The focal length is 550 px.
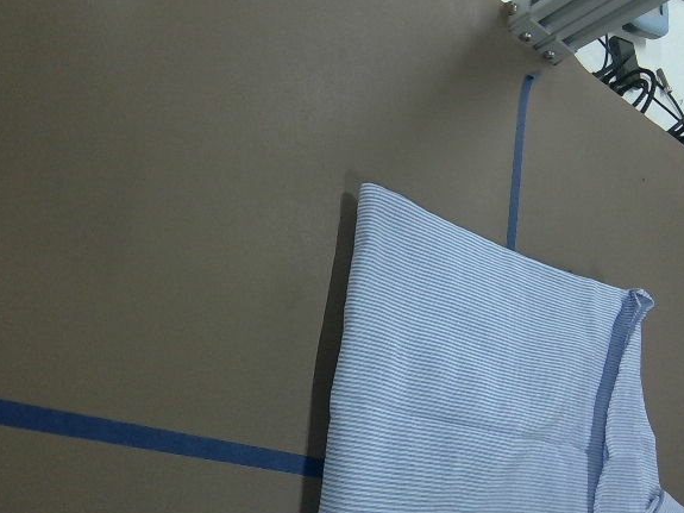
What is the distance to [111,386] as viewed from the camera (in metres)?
0.26

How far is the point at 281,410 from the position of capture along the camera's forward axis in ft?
0.99

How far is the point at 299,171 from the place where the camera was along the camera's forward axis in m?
0.34

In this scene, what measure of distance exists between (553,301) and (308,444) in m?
0.24

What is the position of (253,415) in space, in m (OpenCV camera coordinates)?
(-0.046, 0.084, 0.292)

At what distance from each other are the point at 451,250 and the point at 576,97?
245 millimetres

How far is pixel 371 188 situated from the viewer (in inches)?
14.05

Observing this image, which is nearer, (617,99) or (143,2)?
(143,2)

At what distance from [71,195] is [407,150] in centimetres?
22.2

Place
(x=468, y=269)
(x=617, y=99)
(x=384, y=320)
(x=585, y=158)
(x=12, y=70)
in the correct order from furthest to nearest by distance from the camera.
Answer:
(x=617, y=99), (x=585, y=158), (x=468, y=269), (x=384, y=320), (x=12, y=70)

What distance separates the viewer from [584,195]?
1.645ft

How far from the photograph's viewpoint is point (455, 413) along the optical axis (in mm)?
359

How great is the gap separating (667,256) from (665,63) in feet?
1.55

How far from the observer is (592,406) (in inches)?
17.37

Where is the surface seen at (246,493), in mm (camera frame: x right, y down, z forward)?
(-48, 121, 283)

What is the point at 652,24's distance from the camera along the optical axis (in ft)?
2.65

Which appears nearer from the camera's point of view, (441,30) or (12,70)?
(12,70)

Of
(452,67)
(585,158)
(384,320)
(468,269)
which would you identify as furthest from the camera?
(585,158)

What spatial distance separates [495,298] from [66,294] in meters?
0.28

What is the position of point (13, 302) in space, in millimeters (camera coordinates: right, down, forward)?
(-144, 20, 241)

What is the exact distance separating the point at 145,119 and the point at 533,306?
30.5cm

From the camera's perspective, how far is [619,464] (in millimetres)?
443
